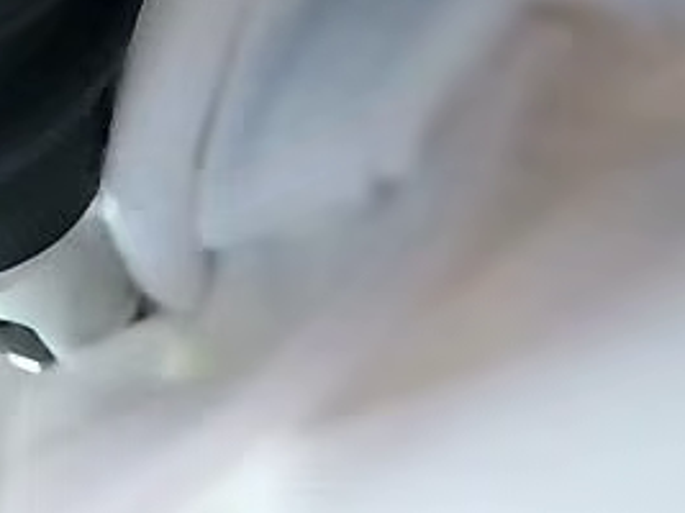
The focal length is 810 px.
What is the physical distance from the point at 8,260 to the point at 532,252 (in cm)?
5.0

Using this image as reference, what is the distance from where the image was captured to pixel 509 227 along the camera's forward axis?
0.250 ft

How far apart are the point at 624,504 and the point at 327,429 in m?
0.025

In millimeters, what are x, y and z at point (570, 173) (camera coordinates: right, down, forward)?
(20, -7, 76)

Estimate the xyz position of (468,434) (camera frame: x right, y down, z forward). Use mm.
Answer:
(10, 15, 70)

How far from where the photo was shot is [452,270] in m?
0.077

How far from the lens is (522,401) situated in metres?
0.069

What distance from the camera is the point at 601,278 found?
7.0 cm

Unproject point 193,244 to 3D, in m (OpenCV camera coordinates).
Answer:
(-0.014, -0.001, 0.077)

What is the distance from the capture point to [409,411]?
7.3cm

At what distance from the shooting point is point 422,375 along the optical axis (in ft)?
0.244

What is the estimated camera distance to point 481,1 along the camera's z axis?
0.073m

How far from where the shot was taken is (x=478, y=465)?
0.069m

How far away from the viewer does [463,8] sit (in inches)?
2.86
